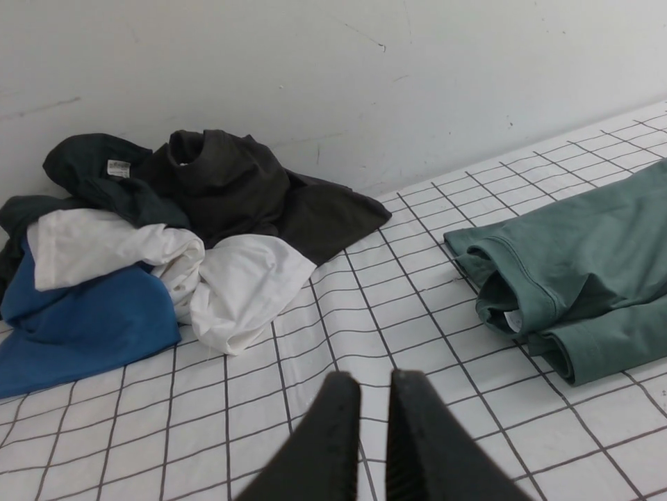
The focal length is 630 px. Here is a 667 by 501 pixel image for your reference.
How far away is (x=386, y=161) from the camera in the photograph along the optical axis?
82.5 cm

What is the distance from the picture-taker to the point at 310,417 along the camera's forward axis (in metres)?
0.10

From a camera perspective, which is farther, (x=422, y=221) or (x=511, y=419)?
(x=422, y=221)

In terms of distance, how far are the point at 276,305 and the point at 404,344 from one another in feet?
0.49

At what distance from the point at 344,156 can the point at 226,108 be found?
0.16 m

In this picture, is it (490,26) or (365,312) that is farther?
(490,26)

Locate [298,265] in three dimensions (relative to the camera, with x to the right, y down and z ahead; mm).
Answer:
(-36, 15, 647)

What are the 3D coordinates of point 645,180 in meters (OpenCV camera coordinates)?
(0.292, -0.065, 0.578)

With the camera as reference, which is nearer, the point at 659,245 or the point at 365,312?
the point at 659,245

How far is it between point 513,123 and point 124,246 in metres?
0.52

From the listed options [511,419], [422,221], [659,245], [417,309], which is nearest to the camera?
[511,419]

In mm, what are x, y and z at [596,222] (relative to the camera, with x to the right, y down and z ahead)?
(224, -24, 527)

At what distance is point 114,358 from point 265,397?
18.4 centimetres

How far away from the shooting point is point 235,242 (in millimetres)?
658

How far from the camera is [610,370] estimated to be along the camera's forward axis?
41.3cm

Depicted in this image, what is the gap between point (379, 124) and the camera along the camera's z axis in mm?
795

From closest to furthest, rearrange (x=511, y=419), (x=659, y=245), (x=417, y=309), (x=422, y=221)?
(x=511, y=419) < (x=659, y=245) < (x=417, y=309) < (x=422, y=221)

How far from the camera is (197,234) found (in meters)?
0.69

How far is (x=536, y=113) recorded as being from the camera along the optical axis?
0.84 metres

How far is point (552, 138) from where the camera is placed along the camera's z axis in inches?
33.39

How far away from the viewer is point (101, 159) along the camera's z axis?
26.91 inches

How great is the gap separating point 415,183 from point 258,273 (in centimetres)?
30.1

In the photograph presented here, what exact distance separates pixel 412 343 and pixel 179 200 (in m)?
0.32
